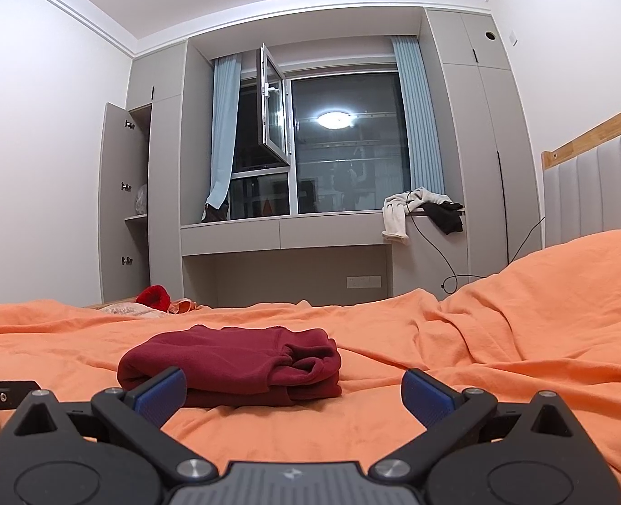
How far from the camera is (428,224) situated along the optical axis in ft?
6.159

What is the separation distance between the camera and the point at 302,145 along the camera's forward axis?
284.7 cm

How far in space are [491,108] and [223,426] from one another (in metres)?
2.307

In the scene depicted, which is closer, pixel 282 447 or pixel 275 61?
pixel 282 447

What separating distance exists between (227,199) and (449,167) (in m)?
1.604

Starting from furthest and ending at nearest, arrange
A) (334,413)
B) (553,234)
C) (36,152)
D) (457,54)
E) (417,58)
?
(417,58), (457,54), (36,152), (553,234), (334,413)

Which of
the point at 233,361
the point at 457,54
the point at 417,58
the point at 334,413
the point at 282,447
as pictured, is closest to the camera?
the point at 282,447

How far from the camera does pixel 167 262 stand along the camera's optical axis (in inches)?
84.52

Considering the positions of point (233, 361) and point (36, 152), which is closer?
point (233, 361)

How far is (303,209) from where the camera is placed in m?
2.818

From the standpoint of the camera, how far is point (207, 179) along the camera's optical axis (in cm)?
252.7

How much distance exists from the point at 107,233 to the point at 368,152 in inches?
85.41

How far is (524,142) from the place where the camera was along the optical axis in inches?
70.43

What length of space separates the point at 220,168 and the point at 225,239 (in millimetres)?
689

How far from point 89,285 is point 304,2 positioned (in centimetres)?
255.5

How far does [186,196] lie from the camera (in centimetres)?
224.0

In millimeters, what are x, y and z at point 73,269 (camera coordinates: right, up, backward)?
(-1497, -65, -1757)

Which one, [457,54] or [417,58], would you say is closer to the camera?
[457,54]

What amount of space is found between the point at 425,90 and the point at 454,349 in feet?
8.074

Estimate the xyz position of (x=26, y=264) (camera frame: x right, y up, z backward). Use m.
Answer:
(-1.592, -0.008, -1.400)

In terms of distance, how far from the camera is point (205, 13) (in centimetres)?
216.1

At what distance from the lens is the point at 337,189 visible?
9.203 ft

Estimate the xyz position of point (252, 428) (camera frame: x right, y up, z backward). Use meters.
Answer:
(-0.049, -0.149, -0.255)
